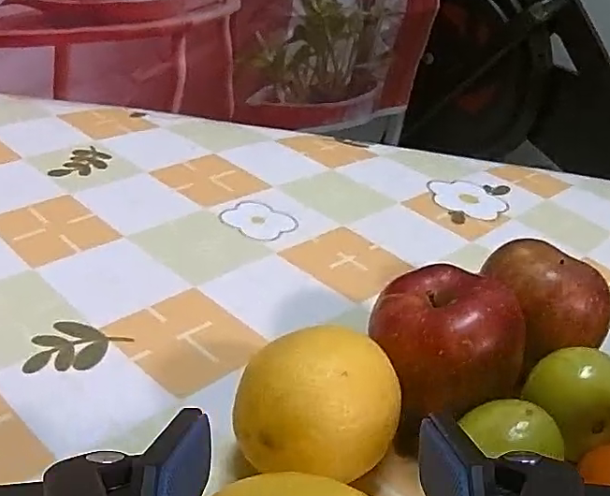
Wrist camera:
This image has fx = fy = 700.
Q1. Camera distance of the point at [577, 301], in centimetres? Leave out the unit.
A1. 28.4

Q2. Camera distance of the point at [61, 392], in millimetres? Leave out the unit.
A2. 262

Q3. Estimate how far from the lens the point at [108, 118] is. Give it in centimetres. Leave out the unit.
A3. 49.1

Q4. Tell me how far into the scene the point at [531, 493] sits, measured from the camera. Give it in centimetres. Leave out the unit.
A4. 9.4

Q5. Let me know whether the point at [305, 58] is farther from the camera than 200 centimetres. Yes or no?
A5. No

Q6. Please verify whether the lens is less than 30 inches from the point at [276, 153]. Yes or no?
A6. Yes

